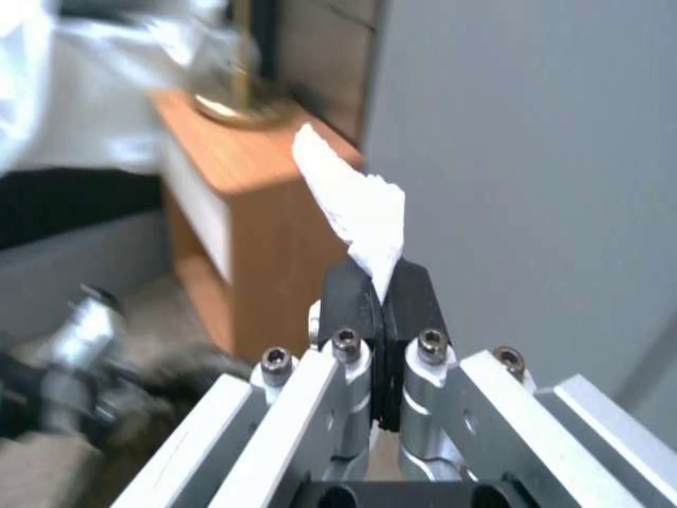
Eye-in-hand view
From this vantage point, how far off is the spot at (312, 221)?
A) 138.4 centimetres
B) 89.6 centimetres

B

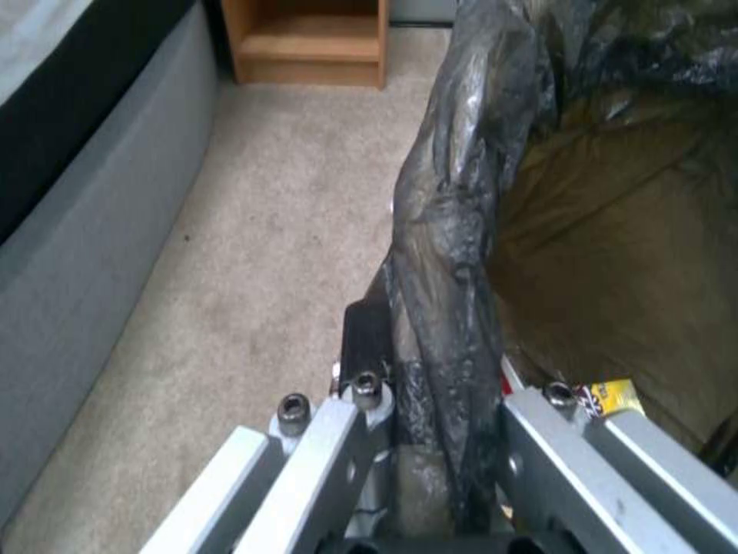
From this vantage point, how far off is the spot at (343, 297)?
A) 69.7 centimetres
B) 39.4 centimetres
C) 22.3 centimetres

A

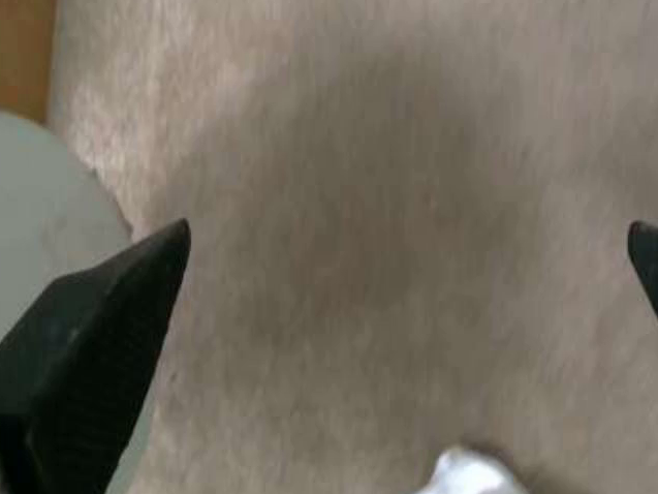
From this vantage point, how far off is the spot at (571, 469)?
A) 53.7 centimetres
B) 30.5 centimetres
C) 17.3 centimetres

B

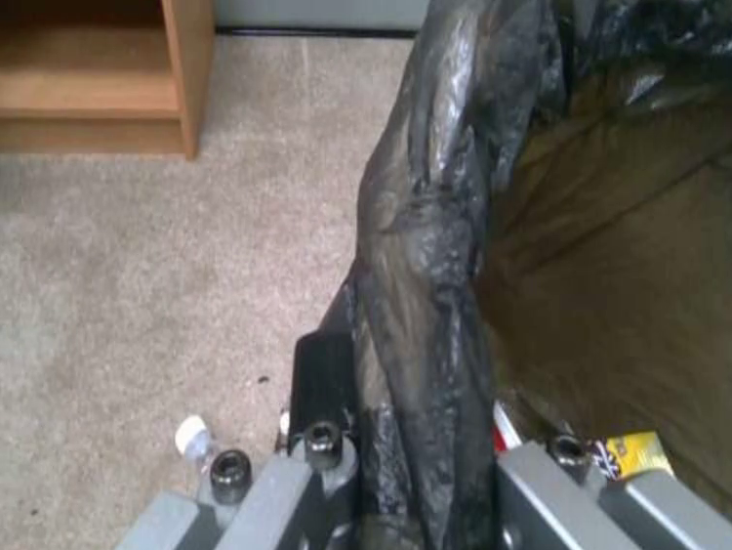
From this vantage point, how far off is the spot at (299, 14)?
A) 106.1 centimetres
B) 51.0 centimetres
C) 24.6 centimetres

A

